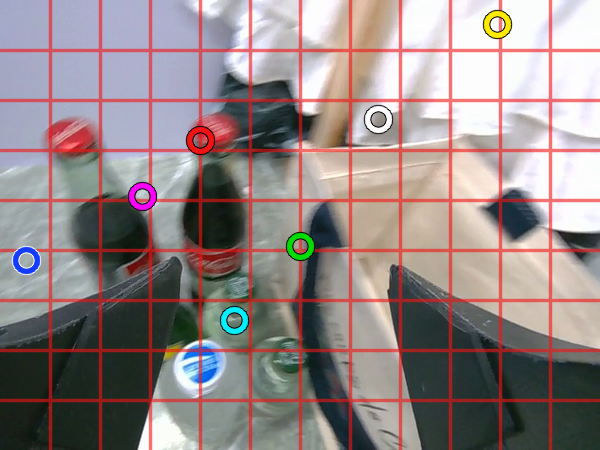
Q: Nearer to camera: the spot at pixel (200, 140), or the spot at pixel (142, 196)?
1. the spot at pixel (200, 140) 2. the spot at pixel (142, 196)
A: 1.
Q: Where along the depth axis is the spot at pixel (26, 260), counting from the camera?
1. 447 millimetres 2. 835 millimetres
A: 1.
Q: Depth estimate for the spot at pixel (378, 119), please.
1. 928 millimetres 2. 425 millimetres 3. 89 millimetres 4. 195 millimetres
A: 2.
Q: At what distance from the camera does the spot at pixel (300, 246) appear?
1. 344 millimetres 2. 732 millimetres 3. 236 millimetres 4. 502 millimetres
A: 1.
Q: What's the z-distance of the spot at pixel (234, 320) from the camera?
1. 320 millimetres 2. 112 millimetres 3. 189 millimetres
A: 1.
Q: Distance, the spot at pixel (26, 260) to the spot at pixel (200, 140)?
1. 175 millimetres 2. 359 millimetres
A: 2.
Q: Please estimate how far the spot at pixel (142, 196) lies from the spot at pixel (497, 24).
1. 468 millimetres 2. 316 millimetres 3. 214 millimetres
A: 1.
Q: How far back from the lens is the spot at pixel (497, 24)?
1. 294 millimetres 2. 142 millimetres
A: 1.
